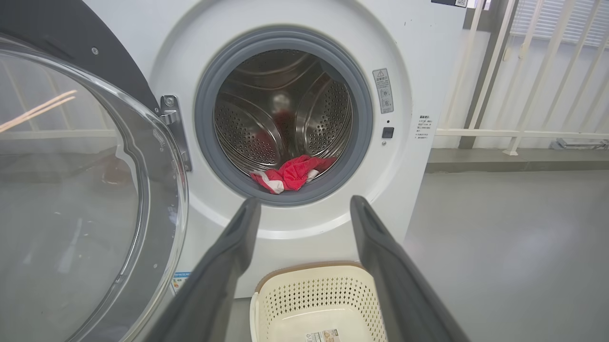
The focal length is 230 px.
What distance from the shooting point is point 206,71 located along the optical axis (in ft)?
1.22

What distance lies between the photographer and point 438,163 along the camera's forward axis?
4.621ft

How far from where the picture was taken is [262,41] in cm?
36.0

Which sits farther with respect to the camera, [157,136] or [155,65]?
[155,65]

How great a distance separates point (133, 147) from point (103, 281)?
172 mm

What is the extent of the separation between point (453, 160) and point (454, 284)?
1020 mm

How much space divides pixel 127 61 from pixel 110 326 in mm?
324

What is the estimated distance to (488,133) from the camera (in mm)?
1447

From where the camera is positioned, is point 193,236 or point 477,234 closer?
point 193,236

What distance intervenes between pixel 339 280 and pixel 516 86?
1563mm

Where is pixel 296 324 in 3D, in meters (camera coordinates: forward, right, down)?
(0.547, -0.021, 0.382)

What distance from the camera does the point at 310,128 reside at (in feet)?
2.55

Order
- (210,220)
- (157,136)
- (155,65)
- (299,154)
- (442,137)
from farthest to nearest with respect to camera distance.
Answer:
(442,137), (299,154), (210,220), (155,65), (157,136)

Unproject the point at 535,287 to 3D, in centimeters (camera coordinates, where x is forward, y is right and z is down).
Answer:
(64.3, 68.3, 36.1)

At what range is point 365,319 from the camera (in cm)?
55.0

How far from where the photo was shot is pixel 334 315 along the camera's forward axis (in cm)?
56.9

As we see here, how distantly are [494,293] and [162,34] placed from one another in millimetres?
981

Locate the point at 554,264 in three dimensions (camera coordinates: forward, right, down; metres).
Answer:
(0.718, 0.831, 0.330)

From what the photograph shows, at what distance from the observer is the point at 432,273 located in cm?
68.9

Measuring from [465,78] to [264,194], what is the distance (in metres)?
1.45

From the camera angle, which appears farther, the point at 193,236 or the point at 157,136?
the point at 193,236

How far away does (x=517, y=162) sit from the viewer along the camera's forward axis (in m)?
1.34

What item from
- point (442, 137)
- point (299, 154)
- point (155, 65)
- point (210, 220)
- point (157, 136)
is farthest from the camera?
point (442, 137)
